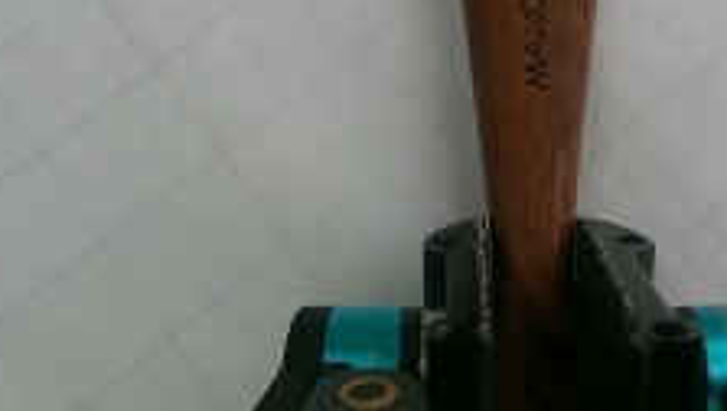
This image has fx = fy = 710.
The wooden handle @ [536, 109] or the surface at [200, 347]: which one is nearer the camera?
wooden handle @ [536, 109]
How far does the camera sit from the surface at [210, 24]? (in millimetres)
129
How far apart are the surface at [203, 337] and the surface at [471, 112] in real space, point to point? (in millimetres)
57
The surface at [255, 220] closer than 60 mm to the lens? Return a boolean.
false
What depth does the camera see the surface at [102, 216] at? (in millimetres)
124
